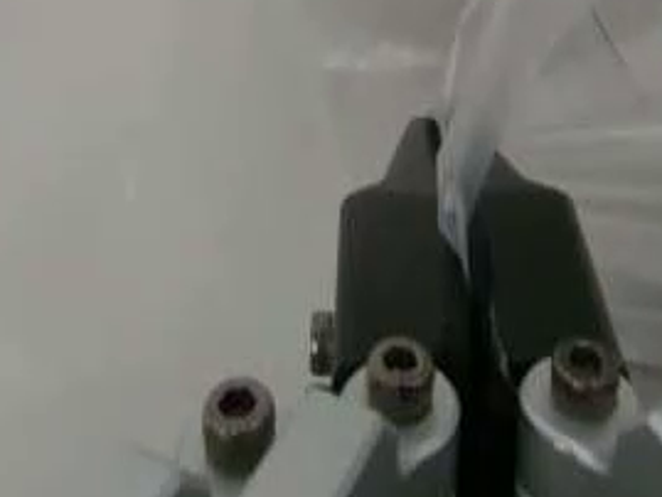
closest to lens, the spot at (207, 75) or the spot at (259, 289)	spot at (207, 75)
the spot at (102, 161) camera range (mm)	310
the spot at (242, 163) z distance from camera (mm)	323
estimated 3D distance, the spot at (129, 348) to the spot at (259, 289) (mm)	60
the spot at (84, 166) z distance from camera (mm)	310
